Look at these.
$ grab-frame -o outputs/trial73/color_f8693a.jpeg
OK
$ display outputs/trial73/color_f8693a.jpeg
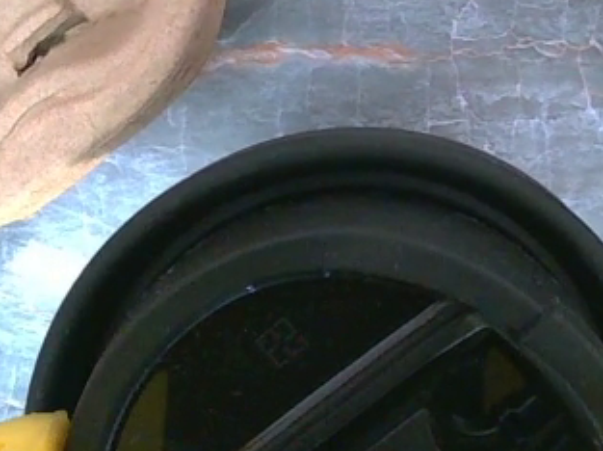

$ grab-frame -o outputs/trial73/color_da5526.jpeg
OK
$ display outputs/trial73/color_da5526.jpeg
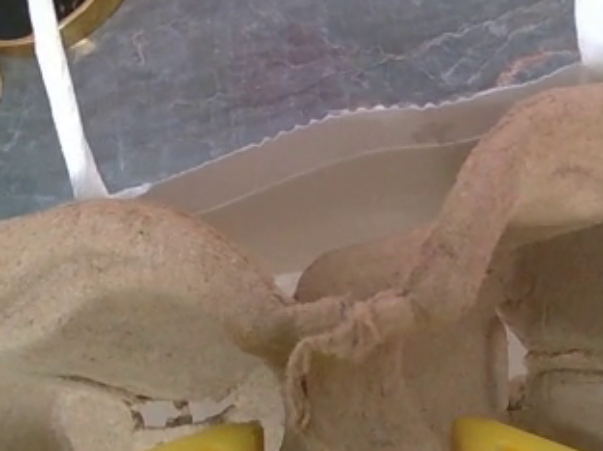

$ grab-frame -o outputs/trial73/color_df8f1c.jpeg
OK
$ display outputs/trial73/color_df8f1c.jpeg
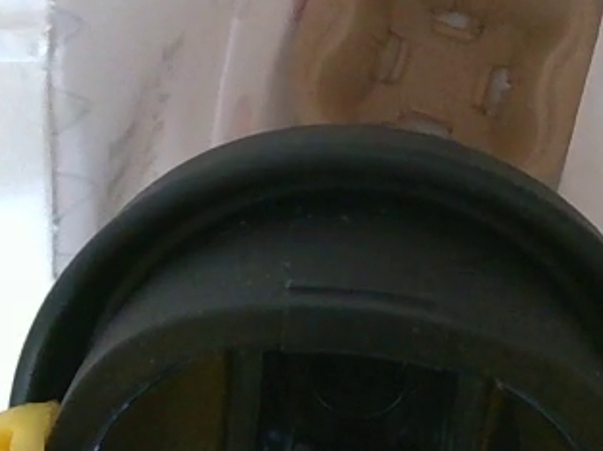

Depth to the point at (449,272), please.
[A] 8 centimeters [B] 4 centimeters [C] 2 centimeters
[A] 8 centimeters

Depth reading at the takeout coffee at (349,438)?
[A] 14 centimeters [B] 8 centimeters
[B] 8 centimeters

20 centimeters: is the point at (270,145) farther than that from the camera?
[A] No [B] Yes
[A] No

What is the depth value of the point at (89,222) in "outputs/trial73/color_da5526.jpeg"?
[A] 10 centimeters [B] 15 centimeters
[A] 10 centimeters

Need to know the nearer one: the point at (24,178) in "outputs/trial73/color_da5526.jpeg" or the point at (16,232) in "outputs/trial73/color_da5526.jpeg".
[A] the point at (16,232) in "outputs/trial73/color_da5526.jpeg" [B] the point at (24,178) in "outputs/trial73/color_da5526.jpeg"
[A] the point at (16,232) in "outputs/trial73/color_da5526.jpeg"

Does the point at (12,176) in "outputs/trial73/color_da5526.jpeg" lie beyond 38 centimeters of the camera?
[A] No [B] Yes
[B] Yes

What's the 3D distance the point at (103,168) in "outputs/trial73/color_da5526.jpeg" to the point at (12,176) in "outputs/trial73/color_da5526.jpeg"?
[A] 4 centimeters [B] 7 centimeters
[B] 7 centimeters

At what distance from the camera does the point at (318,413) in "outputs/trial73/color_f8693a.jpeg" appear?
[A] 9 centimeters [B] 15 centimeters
[A] 9 centimeters

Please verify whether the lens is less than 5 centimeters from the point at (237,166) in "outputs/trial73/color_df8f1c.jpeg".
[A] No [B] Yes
[A] No

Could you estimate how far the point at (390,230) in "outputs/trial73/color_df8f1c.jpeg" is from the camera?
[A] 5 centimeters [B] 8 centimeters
[B] 8 centimeters

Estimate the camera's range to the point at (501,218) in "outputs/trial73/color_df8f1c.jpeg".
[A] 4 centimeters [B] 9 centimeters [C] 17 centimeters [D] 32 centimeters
[B] 9 centimeters

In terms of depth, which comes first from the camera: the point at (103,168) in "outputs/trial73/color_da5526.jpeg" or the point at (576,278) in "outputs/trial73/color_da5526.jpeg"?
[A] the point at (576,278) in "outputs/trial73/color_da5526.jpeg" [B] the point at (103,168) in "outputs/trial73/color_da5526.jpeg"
[A] the point at (576,278) in "outputs/trial73/color_da5526.jpeg"

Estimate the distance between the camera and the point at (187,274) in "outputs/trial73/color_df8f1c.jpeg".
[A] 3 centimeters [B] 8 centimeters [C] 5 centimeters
[B] 8 centimeters

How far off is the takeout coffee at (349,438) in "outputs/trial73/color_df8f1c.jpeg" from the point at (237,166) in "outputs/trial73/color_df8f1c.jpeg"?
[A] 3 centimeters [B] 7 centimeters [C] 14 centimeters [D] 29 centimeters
[A] 3 centimeters

